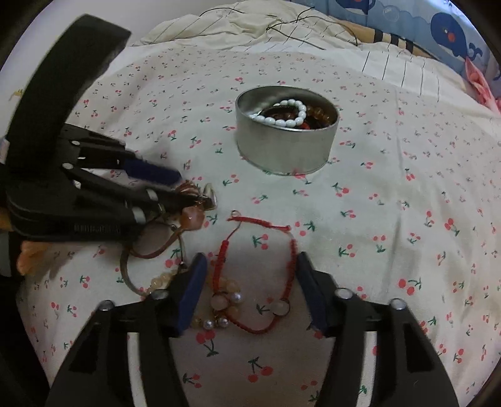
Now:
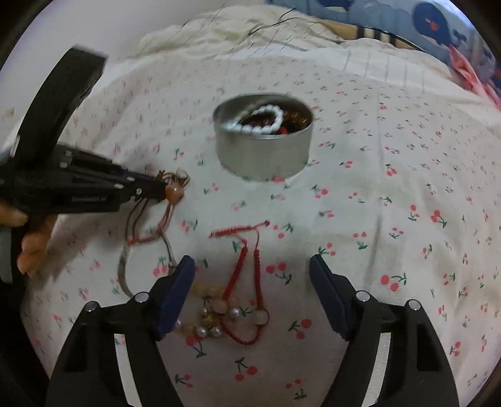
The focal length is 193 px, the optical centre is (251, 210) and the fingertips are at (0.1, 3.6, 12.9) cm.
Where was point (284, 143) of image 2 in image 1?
[307, 138]
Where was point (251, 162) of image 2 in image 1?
[272, 155]
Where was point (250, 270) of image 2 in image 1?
[269, 267]
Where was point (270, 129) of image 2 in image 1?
[294, 123]
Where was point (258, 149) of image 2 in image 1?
[280, 142]
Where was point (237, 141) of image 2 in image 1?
[258, 132]
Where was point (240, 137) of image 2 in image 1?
[262, 128]
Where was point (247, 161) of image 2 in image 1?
[269, 153]
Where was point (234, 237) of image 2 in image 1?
[254, 231]
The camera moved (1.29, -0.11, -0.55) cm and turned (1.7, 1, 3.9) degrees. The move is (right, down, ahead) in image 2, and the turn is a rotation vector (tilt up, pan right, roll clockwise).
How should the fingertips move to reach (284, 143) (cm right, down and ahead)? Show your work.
Match in image 1: (307, 138)
Lens distortion: too large to triangulate
Depth ≈ 14.4 cm
Right of the camera ≈ 2.6 cm
Down from the camera ≈ -5.3 cm
From the fingertips = (right, down, depth) - fingertips = (2.6, -5.3, 14.4) - (0.1, 3.6, 12.9) = (2.5, -8.9, 1.5) cm
Would closing now pinch that exact spot? no
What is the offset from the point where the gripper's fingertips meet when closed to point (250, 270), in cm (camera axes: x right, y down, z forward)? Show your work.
Match in image 1: (269, 267)
Lens distortion: small
Without the rotation = (269, 267) rotated by (-1.7, -1, -3.9) degrees = (270, 272)
Shift in x = 270 - 250 = 20 px
Pixels from centre = 270 - 251 = 19 px
Depth = (focal length × move right - pixels from centre × move ahead) / shift = (193 × 1.29 - 19 × (-0.55)) / 20 = (248.97 - (-10.45)) / 20 = 259.42 / 20 = 13.0 cm
Right of the camera ≈ -0.1 cm
Down from the camera ≈ 4.2 cm
From the fingertips = (right, down, depth) - fingertips = (-0.1, 4.2, 13.0) - (0.1, 3.6, 12.9) = (-0.2, 0.6, 0.1) cm
Would closing now pinch that exact spot? yes
